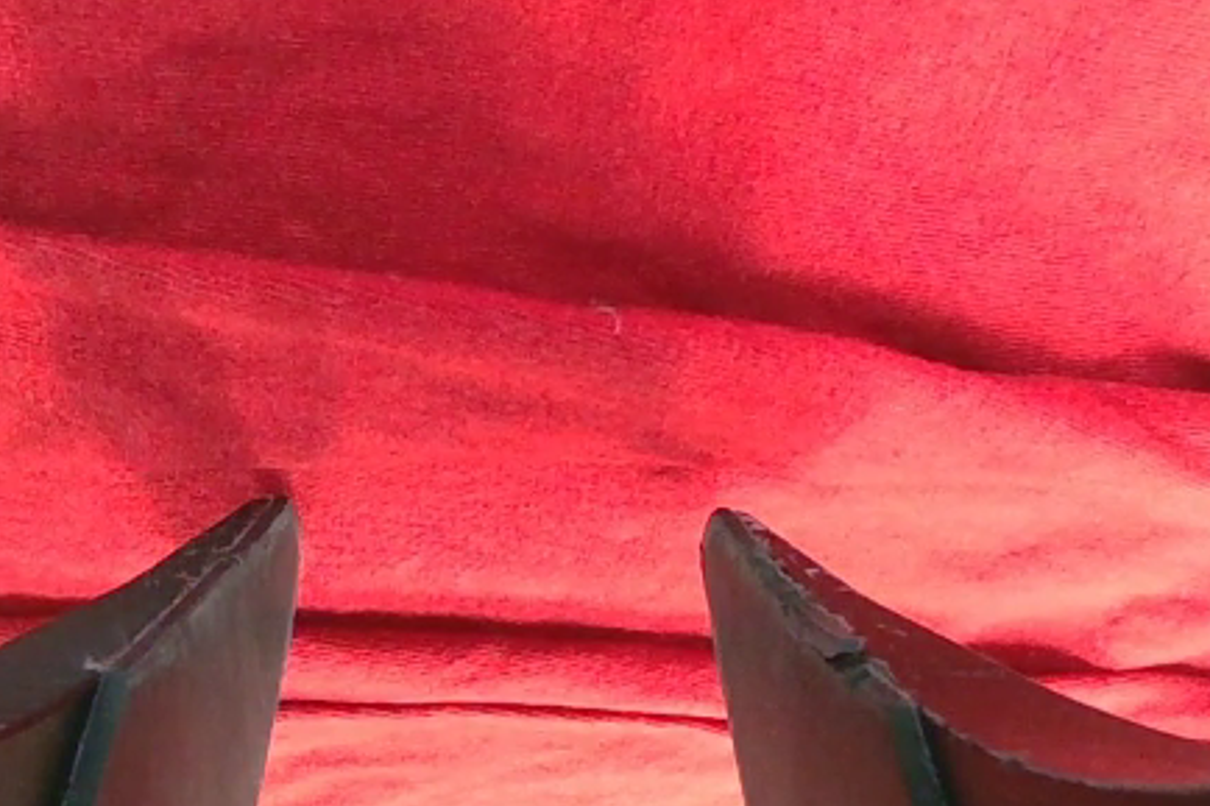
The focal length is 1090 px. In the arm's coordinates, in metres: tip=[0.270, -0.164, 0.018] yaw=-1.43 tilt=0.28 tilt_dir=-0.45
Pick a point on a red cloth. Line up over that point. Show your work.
Red cloth: pixel (531, 138)
Spot straight below the gripper: (494, 505)
Error right in the image ≈ 0.004 m
Error up in the image ≈ 0.055 m
Image right, in the arm's axes = (cos(yaw), sin(yaw)) = (cos(-1.43), sin(-1.43)) = (0.140, -0.990)
Image up, in the arm's axes = (-sin(yaw), cos(yaw)) = (0.990, 0.140)
Move = error right × image right + error up × image up = 0.004 × (0.140, -0.990) + 0.055 × (0.990, 0.140) = (0.055, 0.004) m
Target = tip + move = (0.270, -0.164) + (0.055, 0.004) = (0.325, -0.160) m
Length of the move = √(0.055² + 0.004²) = 0.055 m
Lined up already (within 0.02 m)? 0.055 ≥ 0.02, so no
